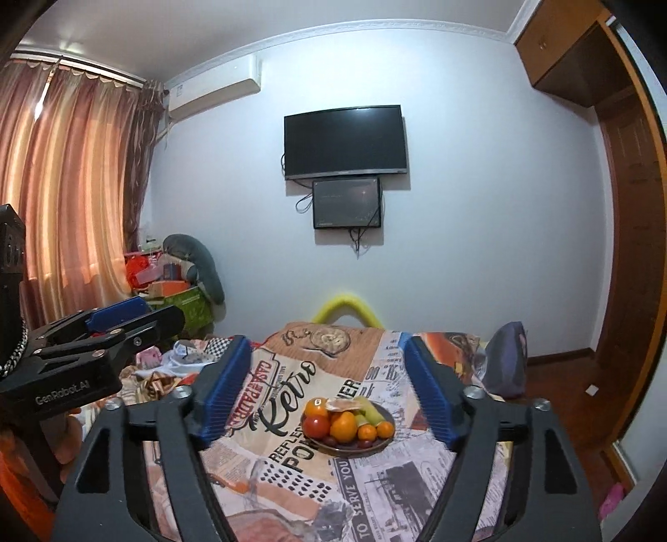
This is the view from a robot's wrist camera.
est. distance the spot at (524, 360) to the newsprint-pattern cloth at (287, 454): 1.47 metres
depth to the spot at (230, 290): 1.76 metres
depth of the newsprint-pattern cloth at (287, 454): 0.39 metres
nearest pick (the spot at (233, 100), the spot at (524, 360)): The spot at (524, 360)
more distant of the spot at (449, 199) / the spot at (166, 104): The spot at (166, 104)
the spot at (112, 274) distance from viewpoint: 1.33 metres
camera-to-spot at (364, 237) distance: 1.49 metres
